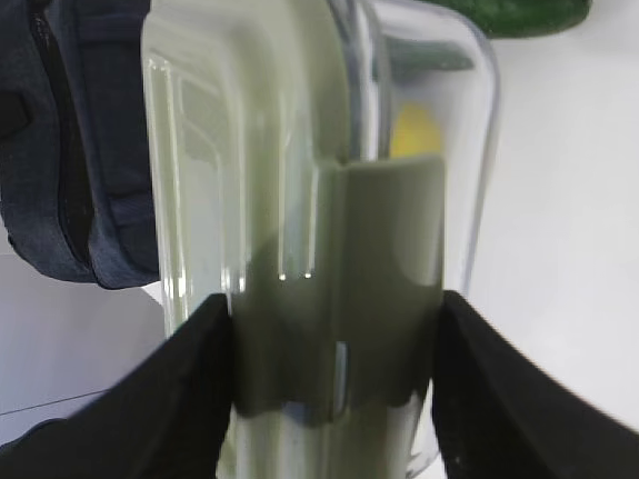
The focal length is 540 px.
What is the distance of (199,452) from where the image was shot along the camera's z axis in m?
0.092

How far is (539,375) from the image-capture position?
8.5 cm

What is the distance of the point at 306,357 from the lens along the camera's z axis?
102 mm

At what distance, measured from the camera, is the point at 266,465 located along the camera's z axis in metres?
0.119

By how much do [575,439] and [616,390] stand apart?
0.800ft

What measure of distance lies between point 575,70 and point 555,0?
3.9cm

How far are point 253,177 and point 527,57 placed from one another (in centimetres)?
25.1

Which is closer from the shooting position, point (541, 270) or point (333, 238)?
point (333, 238)

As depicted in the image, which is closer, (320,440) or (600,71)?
(320,440)

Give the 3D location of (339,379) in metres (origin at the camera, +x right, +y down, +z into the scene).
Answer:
(0.004, 0.025, 0.100)

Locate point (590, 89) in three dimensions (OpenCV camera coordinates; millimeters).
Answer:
(136, -76, 269)

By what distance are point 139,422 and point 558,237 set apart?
0.876 ft

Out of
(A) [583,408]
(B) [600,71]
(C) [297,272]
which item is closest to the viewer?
(A) [583,408]

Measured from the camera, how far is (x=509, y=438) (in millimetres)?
72

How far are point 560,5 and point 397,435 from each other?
0.752ft

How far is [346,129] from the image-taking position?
8.6 centimetres

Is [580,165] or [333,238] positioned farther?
[580,165]

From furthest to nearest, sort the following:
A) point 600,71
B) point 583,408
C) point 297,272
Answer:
point 600,71 > point 297,272 > point 583,408

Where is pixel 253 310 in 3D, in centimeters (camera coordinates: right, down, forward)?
(-1.3, 1.4, 10.7)

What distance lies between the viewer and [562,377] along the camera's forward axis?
0.298 metres

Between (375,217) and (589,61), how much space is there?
235 mm

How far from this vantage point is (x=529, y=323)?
12.23 inches

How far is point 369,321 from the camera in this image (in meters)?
0.097
